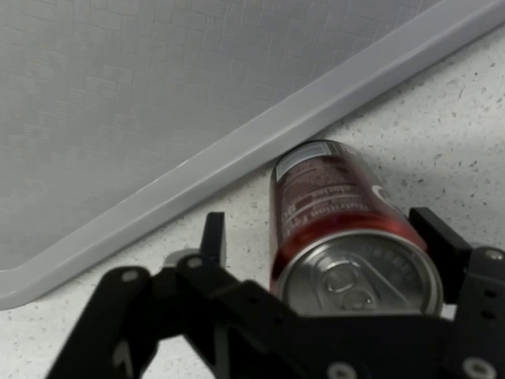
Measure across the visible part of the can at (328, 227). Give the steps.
True size: about 5.1 cm
Edge pixels: (271, 228), (412, 226)
Size in the image = sqrt((412 - 271)^2 + (228 - 226)^2) = 141 px
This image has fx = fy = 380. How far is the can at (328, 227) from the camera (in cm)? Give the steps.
Depth = focal length * true size / size in the image = 380 * 5.1 / 141 = 13.7 cm
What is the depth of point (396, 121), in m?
0.205
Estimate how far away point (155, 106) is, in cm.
20.5
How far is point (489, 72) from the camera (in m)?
0.193
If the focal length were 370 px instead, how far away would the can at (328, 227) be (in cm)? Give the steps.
Depth = focal length * true size / size in the image = 370 * 5.1 / 141 = 13.4 cm
